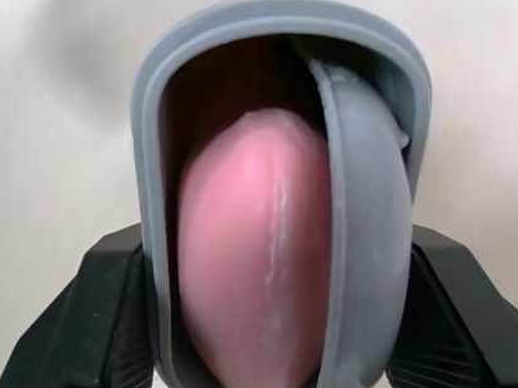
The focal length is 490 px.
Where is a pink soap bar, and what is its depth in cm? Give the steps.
Position in the image: (254, 230)
Edges: (179, 258), (330, 258)
Size in the image = 330 - 179 = 151 px
True size ≈ 2.0 cm
Distance from the camera = focal length · true size / size in the image = 490 · 2.0 / 151 = 6.5 cm
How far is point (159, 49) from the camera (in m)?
0.06
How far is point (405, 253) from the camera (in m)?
0.06
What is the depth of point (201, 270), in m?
0.06
